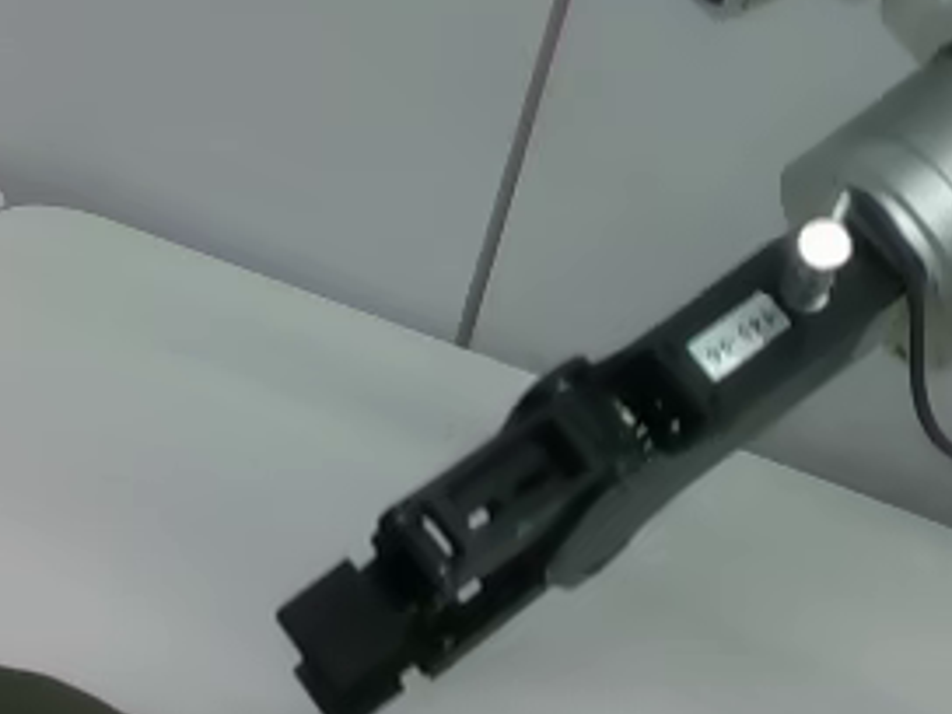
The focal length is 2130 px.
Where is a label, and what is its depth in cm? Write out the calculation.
Pixel: (740, 337)
Edges: (698, 366), (780, 306)
Apparent size = sqrt((780 - 698)**2 + (366 - 306)**2) = 102 px
True size ~ 2.3 cm
Depth = focal length * true size / apparent size = 2130 * 2.3 / 102 = 48.0 cm
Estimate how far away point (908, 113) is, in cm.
48.8
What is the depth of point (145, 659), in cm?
50.8
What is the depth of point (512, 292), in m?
0.804
